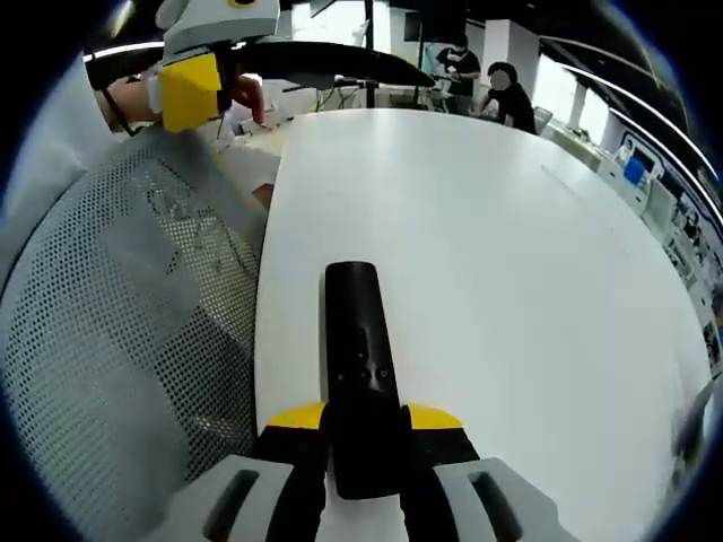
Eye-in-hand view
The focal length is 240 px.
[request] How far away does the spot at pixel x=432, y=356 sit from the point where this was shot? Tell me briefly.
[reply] 14.2 cm.
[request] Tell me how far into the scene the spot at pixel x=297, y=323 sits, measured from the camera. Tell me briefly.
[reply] Close to 15.6 cm.
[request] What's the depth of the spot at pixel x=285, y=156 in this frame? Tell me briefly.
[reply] The spot at pixel x=285, y=156 sits about 34.4 cm away.
